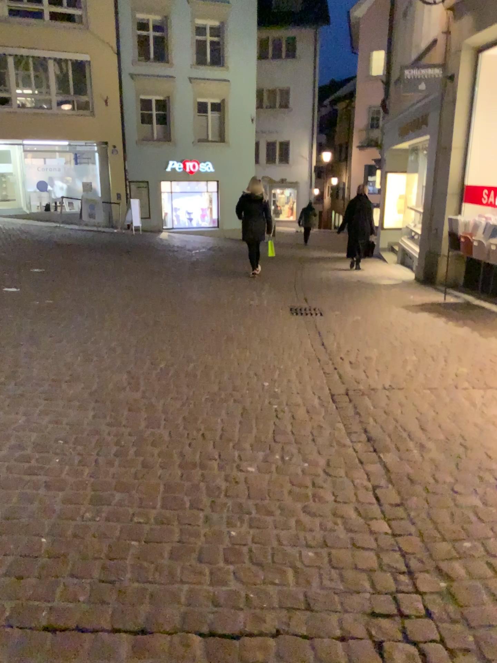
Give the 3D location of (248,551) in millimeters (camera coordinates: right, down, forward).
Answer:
(4, 841, 2016)

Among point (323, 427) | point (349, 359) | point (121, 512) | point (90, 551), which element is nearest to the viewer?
point (90, 551)

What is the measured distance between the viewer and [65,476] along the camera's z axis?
8.00 ft

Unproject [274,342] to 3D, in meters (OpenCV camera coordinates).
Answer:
(0.23, 0.15, 4.72)

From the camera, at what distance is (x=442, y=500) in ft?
7.86

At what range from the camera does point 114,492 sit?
7.68 feet

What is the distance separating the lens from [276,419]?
124 inches

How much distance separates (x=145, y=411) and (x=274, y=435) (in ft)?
2.53

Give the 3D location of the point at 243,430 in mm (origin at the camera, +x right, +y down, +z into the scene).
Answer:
(-23, 583, 3008)

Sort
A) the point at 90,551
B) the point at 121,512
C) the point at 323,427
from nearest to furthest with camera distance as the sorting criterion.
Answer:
the point at 90,551
the point at 121,512
the point at 323,427

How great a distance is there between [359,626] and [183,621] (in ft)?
1.78

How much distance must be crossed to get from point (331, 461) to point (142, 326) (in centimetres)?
271

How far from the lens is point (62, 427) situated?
2920mm

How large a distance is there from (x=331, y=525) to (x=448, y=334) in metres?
3.22

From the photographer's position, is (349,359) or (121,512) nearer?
(121,512)

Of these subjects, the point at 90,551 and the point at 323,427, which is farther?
the point at 323,427

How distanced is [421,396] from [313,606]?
204 cm

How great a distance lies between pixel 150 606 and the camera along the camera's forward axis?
1731 mm

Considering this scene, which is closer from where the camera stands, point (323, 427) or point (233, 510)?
point (233, 510)

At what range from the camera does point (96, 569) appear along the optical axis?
1.87m

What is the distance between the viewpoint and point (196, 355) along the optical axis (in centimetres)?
426

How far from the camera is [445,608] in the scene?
5.87 feet

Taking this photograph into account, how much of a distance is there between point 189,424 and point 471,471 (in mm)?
1467
